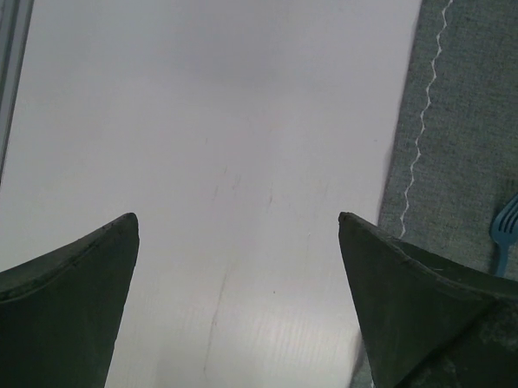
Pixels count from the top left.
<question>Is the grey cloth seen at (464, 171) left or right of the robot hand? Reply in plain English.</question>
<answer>From the hand's current position, the grey cloth seen at (464, 171) is to the right.</answer>
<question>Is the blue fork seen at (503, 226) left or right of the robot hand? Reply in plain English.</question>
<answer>From the hand's current position, the blue fork seen at (503, 226) is to the right.</answer>
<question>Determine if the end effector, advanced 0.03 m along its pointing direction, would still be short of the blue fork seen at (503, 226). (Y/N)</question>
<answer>Y.</answer>
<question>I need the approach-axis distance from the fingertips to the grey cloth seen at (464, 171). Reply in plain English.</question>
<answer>Projected onto the approach axis, the distance from the fingertips to the grey cloth seen at (464, 171) comes to 111 mm.</answer>
